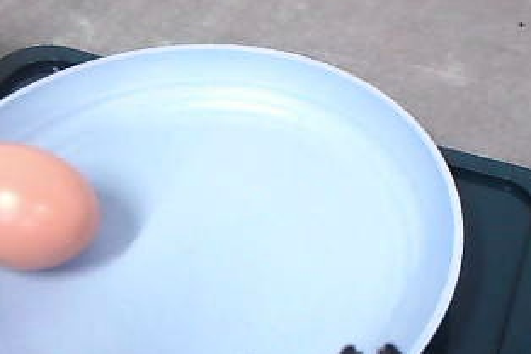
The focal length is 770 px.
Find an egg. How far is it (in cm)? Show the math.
Pixel: (16, 206)
Edges: (1, 264), (31, 147)
Apparent size = √((31 - 1)² + (264 - 147)²) = 121 px
Actual size ≈ 4.2 cm
Distance = focal length · actual size / apparent size = 770 · 4.2 / 121 = 26.7 cm
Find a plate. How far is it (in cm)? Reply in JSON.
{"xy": [251, 271], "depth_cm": 28.5}
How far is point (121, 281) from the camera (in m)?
0.281
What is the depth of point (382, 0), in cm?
42.1
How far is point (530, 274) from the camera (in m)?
0.289
